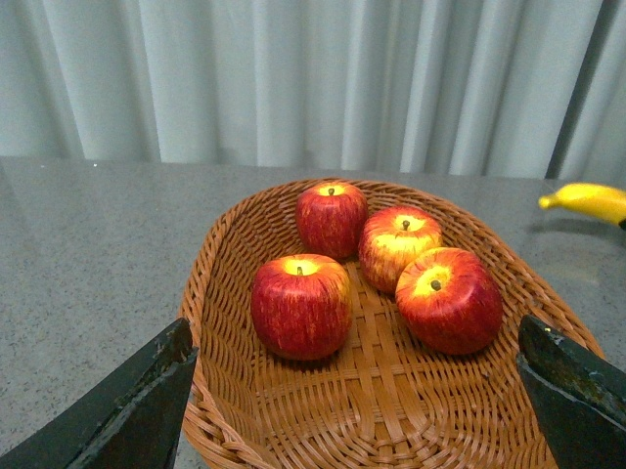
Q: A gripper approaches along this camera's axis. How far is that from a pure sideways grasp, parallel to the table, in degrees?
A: 29 deg
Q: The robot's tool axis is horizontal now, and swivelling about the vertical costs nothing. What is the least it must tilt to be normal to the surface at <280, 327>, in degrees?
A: 8 deg
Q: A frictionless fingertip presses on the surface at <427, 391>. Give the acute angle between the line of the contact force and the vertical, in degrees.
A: 4 deg
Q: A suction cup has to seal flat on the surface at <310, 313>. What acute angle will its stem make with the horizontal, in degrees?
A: 22 deg
